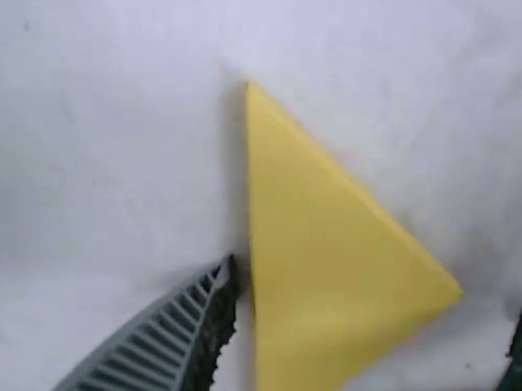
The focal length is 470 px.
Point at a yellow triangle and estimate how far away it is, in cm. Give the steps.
Location: (346, 283)
Opposite edges: (251, 261), (430, 255)
Span in pixels = √((430 - 251)² + (261 - 255)²) = 179 px
True span ≈ 4.3 cm
Distance from the camera = focal length × true span / span in pixels = 470 × 4.3 / 179 = 11.3 cm
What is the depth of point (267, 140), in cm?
10.2
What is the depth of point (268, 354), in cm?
13.0
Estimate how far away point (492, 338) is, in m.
0.131
